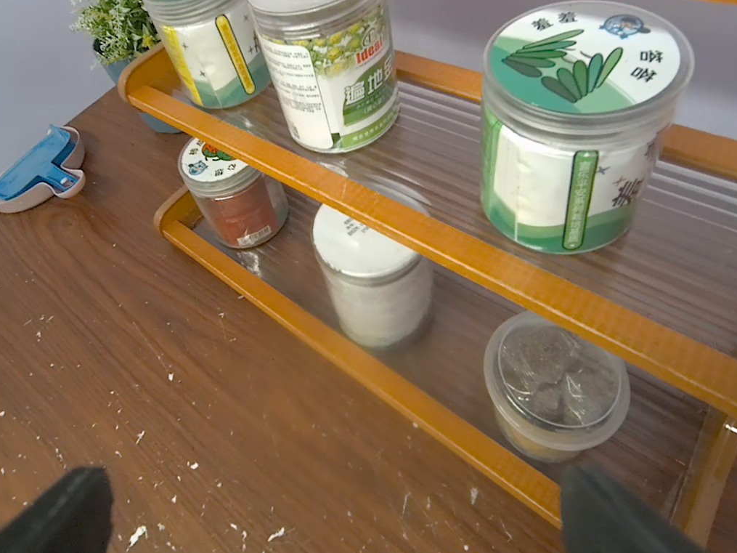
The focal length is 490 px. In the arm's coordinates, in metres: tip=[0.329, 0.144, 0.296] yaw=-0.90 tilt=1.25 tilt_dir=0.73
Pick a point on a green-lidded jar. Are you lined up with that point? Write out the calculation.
Green-lidded jar: pixel (590, 64)
Where the gripper would land if it went straight down: below the image
Offset right in the image ≈ 0.116 m
Offset up in the image ≈ 0.162 m
Image right, in the arm's axes = (cos(yaw), sin(yaw)) = (cos(-0.90), sin(-0.90)) = (0.622, -0.783)
Image up, in the arm's axes = (-sin(yaw), cos(yaw)) = (0.783, 0.622)
Move = offset right × image right + offset up × image up = 0.116 × (0.622, -0.783) + 0.162 × (0.783, 0.622) = (0.199, 0.010) m
Target = tip + move = (0.329, 0.144) + (0.199, 0.010) = (0.528, 0.154) m
Distance to move = √(0.199² + 0.010²) = 0.199 m
Lined up (within 0.02 m)? 0.199 ≥ 0.02, so no
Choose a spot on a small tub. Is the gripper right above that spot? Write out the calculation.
Small tub: pixel (556, 382)
Where the gripper would land if it went straight down: below the image
Offset right in the image ≈ 0.111 m
Offset up in the image ≈ 0.112 m
Image right, in the arm's axes = (cos(yaw), sin(yaw)) = (cos(-0.90), sin(-0.90)) = (0.622, -0.783)
Image up, in the arm's axes = (-sin(yaw), cos(yaw)) = (0.783, 0.622)
Move = offset right × image right + offset up × image up = 0.111 × (0.622, -0.783) + 0.112 × (0.783, 0.622) = (0.157, -0.017) m
Target = tip + move = (0.329, 0.144) + (0.157, -0.017) = (0.486, 0.127) m
Distance to move = √(0.157² + (-0.017)²) = 0.158 m
Lined up (within 0.02 m)? 0.158 ≥ 0.02, so no
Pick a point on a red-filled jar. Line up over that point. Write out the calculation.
Red-filled jar: pixel (242, 200)
Where the gripper would land if it went straight down: below the image
Offset right in the image ≈ -0.105 m
Offset up in the image ≈ 0.296 m
Image right, in the arm's axes = (cos(yaw), sin(yaw)) = (cos(-0.90), sin(-0.90)) = (0.622, -0.783)
Image up, in the arm's axes = (-sin(yaw), cos(yaw)) = (0.783, 0.622)
Move = offset right × image right + offset up × image up = -0.105 × (0.622, -0.783) + 0.296 × (0.783, 0.622) = (0.166, 0.266) m
Target = tip + move = (0.329, 0.144) + (0.166, 0.266) = (0.495, 0.410) m
Distance to move = √(0.166² + 0.266²) = 0.314 m
Lined up before the move (within 0.02 m)? 0.314 ≥ 0.02, so no
